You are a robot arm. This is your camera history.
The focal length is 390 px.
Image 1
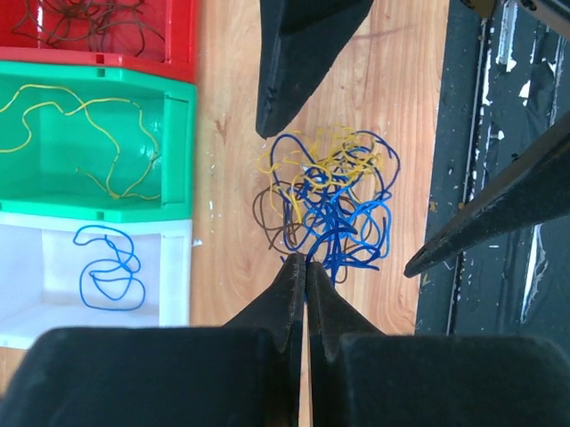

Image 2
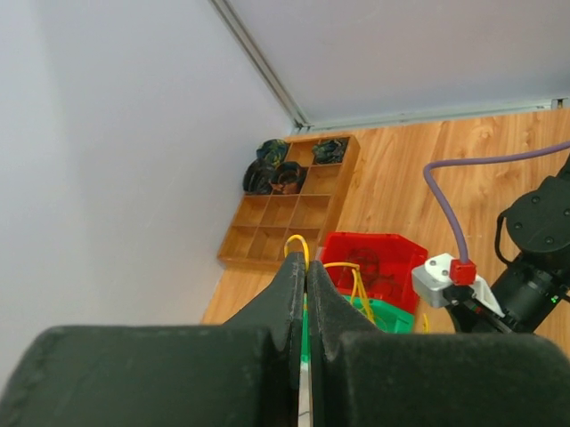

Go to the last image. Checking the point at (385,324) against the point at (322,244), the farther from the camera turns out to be the point at (322,244).
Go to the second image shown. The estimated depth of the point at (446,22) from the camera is 29 inches.
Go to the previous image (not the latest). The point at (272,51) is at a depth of 5 inches.
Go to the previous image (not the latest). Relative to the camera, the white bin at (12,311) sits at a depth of 15 inches.
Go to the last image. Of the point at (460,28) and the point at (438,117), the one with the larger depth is the point at (438,117).
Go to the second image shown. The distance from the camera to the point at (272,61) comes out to 39 inches.
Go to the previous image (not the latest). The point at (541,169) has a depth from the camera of 3 inches.
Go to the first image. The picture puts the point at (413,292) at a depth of 15 inches.
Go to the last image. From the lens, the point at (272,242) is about 35 inches away.
